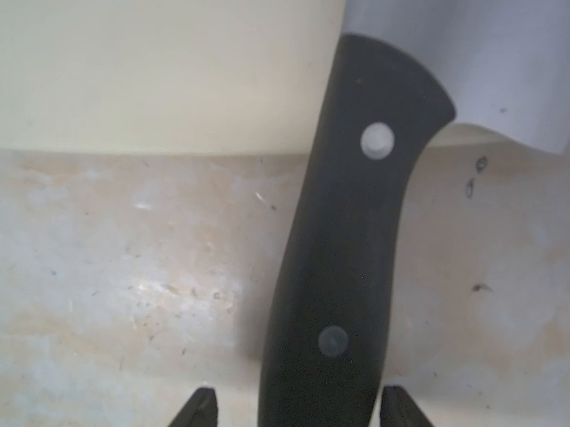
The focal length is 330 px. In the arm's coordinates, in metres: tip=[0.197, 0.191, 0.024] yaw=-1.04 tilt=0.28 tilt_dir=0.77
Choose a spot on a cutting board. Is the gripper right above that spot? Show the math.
Cutting board: pixel (90, 25)
Going straight down, the gripper lands at: (301, 386)
Offset right in the image: about -0.058 m
Offset up in the image: about 0.093 m
Image right, in the arm's axes = (cos(yaw), sin(yaw)) = (cos(-1.04), sin(-1.04)) = (0.506, -0.862)
Image up, in the arm's axes = (-sin(yaw), cos(yaw)) = (0.862, 0.506)
Move = offset right * image right + offset up * image up = -0.058 * (0.506, -0.862) + 0.093 * (0.862, 0.506) = (0.051, 0.097) m
Target = tip + move = (0.197, 0.191) + (0.051, 0.097) = (0.248, 0.288) m
Distance to move = sqrt(0.051^2 + 0.097^2) = 0.110 m
Lined up (within 0.02 m)? 0.110 >= 0.02, so no
